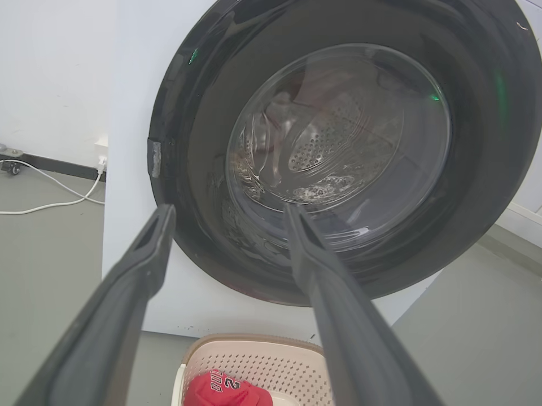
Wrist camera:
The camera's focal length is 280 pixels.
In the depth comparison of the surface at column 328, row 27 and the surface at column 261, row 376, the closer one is the surface at column 328, row 27.
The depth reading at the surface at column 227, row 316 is 22.5 inches.
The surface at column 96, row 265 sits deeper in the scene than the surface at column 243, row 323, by 4.2 inches.
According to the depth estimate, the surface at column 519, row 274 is 55.8 inches from the camera.
